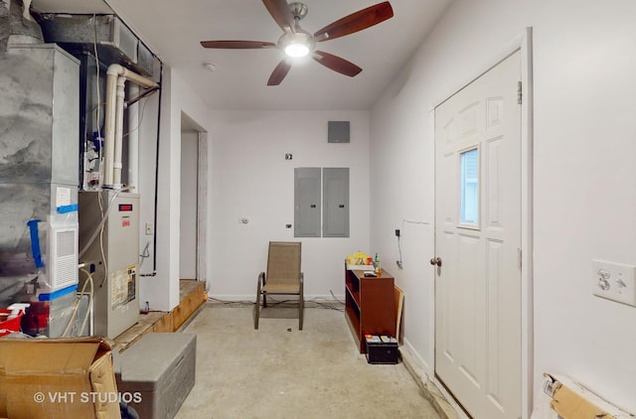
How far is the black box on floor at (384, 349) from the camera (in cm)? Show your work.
Endpoints: (365, 349), (398, 349)
Actual size ≈ 30.2 cm
Apparent size = 398 − 365 = 33 px
Focal length ≈ 280 px
Distance = focal length × actual size / apparent size = 280 × 30.2 / 33 = 256.2 cm
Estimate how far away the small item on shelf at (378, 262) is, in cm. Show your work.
Endpoints: (375, 253), (379, 275)
Actual size ≈ 26.0 cm
Apparent size = √((379 − 375)² + (275 − 253)²) = 22 px
Distance = focal length × actual size / apparent size = 280 × 26.0 / 22 = 330.9 cm
